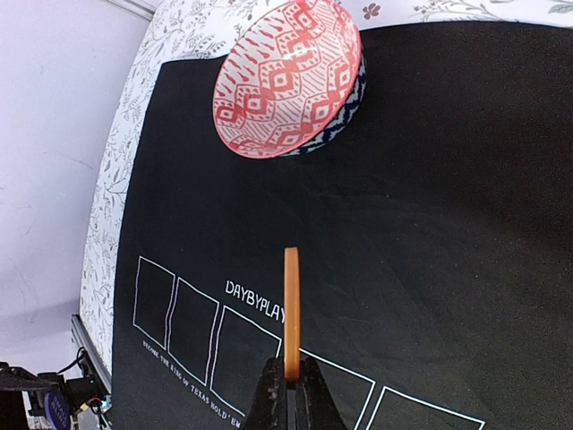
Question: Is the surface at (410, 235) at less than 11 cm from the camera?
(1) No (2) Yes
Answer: 1

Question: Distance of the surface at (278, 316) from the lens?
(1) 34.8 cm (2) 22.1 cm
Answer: 2

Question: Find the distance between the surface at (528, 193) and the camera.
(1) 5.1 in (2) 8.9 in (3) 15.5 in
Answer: 1

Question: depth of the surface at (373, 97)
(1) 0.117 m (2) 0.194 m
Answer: 2

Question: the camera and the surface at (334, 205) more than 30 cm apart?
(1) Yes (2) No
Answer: 2

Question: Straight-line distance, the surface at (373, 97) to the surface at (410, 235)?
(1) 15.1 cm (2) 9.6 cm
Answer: 2

